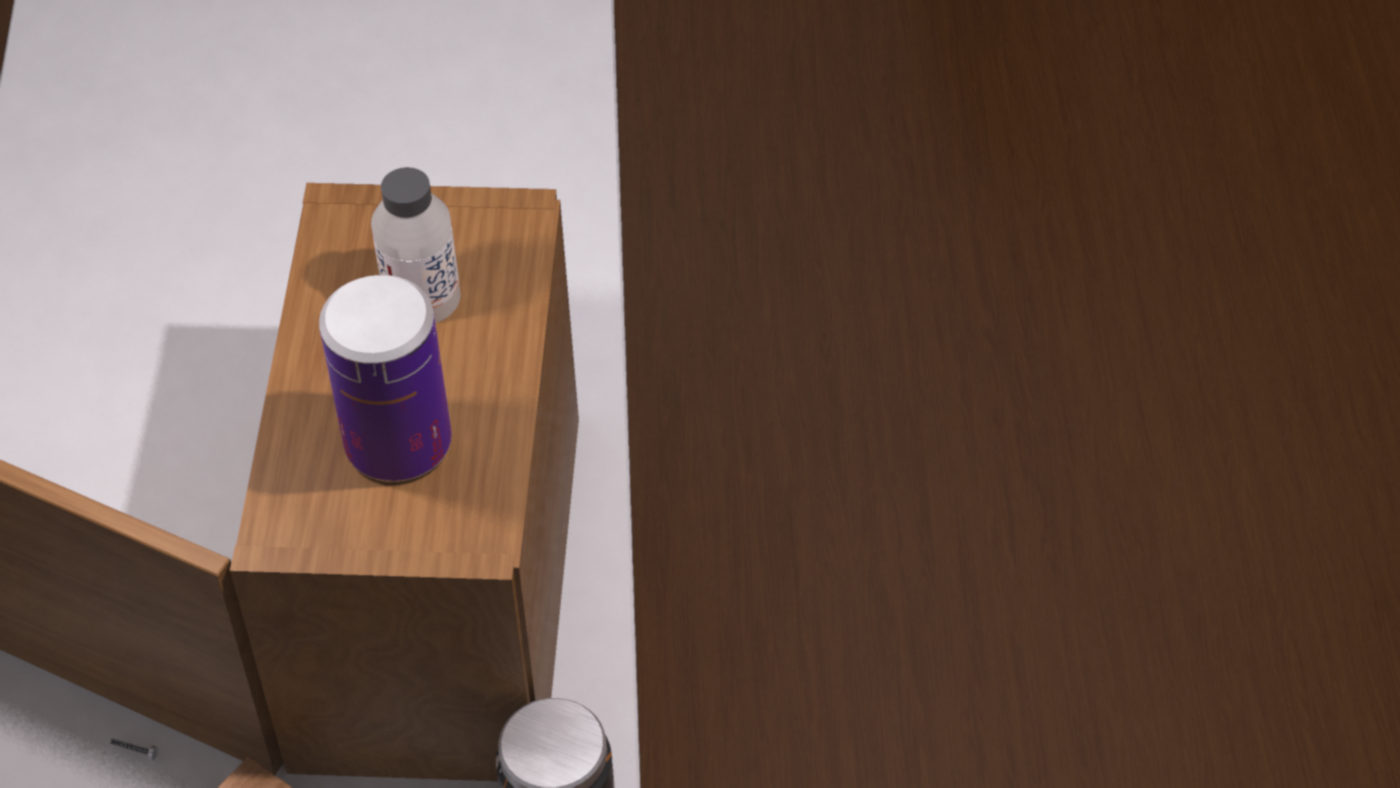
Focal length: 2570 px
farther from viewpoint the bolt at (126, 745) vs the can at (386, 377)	bolt
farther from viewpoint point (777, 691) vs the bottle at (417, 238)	point (777, 691)
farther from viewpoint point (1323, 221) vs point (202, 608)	point (1323, 221)
